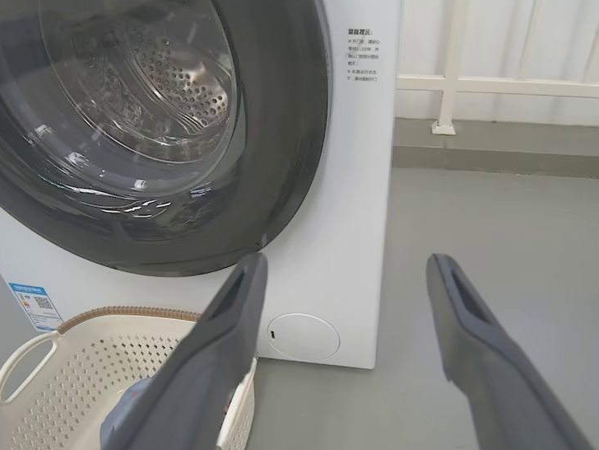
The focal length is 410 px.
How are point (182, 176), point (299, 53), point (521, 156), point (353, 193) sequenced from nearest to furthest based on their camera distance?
point (299, 53) < point (353, 193) < point (182, 176) < point (521, 156)

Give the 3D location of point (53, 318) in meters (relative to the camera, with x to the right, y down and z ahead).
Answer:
(-0.395, 0.149, 0.691)

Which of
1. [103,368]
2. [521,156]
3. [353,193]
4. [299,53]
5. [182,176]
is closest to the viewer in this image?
[299,53]

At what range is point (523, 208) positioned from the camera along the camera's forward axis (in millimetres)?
1001

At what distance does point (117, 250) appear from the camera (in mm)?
515

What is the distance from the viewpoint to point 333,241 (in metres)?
0.487

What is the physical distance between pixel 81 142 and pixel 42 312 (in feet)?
1.067

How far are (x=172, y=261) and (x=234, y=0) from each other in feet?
0.993

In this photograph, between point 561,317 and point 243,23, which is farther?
point 561,317

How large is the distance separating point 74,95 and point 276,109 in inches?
10.97

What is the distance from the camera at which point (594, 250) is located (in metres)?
0.843

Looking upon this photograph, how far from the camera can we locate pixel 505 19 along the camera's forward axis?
1.066 meters

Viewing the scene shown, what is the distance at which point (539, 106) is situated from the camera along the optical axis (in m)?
1.258

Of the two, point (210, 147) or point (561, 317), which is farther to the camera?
point (561, 317)

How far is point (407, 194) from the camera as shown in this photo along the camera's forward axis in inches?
42.78

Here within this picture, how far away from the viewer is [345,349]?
0.598 meters

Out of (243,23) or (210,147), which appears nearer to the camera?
(243,23)

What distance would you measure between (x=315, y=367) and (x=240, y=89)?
44.8cm

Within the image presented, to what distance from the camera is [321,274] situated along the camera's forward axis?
0.522 metres

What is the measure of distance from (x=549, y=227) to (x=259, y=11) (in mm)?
888

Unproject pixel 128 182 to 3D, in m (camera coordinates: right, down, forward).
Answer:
(-0.213, -0.054, 0.526)

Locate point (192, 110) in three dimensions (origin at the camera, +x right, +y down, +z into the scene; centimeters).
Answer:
(-12.3, -13.1, 47.0)

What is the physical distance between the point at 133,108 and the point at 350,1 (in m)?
0.290
